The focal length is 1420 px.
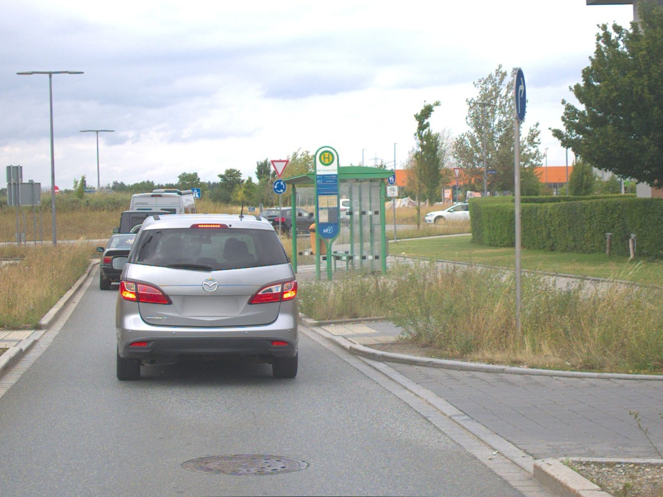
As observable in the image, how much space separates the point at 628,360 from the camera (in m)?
13.9

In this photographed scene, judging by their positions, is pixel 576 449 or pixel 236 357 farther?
pixel 236 357

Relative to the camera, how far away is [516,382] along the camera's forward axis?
42.7 ft

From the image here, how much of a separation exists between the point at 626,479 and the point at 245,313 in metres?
5.34

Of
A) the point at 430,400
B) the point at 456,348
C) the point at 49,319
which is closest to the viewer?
the point at 430,400

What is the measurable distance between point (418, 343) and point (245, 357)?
4320mm

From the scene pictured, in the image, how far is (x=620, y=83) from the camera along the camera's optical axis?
31843 mm

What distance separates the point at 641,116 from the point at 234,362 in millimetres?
20787

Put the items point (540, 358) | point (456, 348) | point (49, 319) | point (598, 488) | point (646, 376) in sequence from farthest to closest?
point (49, 319)
point (456, 348)
point (540, 358)
point (646, 376)
point (598, 488)

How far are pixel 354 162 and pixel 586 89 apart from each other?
6.32 m

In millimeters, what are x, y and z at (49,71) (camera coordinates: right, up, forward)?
(-10826, 6736, 54329)

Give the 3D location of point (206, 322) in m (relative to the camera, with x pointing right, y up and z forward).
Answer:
(-1.12, -0.66, 12.68)

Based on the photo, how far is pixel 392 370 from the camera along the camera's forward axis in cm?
1436

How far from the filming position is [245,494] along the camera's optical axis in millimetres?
7908

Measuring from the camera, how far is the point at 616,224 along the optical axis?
119ft

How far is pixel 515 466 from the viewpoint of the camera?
8894mm

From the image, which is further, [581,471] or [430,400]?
[430,400]

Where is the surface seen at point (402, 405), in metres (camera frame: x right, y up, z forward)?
(0.59, -1.30, 11.87)

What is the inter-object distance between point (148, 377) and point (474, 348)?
3.92 metres

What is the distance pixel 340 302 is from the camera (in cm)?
2122

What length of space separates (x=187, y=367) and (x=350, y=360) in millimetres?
3090

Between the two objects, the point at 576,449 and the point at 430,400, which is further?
the point at 430,400

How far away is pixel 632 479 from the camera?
8080 mm
